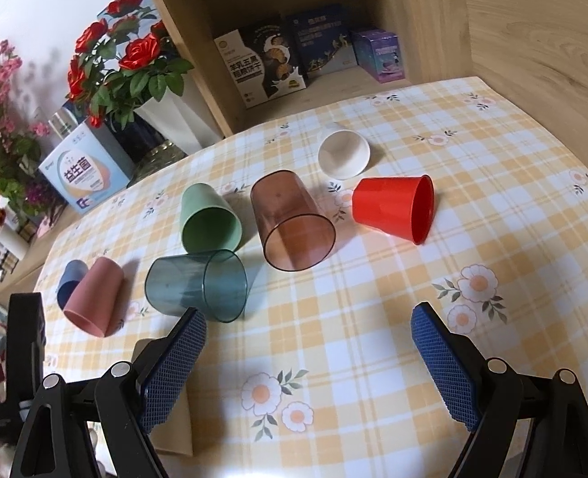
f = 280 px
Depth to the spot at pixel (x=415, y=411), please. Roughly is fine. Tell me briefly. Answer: Close to 16 centimeters.
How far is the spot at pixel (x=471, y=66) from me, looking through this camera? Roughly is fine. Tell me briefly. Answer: Maybe 42 centimeters.
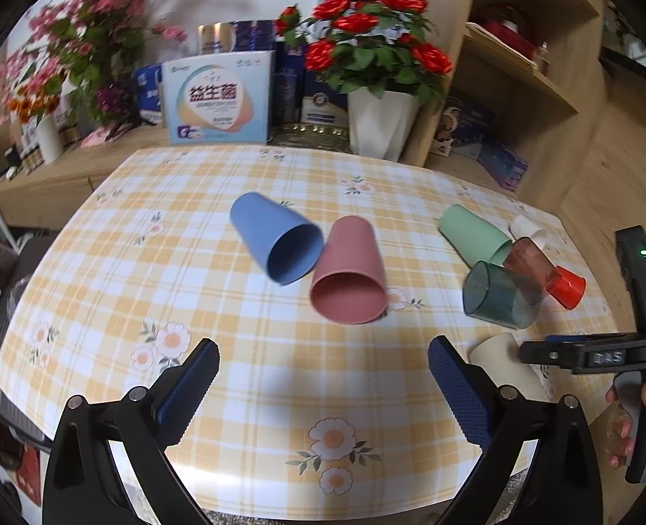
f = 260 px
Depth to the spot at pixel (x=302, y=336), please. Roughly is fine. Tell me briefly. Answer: Close to 24 centimeters.
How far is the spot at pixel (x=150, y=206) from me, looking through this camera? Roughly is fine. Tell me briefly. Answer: Maybe 34 centimeters.
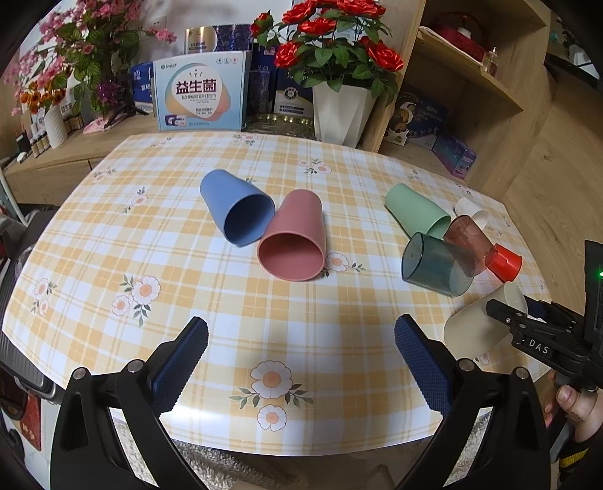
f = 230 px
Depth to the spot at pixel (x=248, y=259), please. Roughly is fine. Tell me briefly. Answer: Close to 28 centimeters.
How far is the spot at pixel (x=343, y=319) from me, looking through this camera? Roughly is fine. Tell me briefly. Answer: Maybe 25 centimeters.
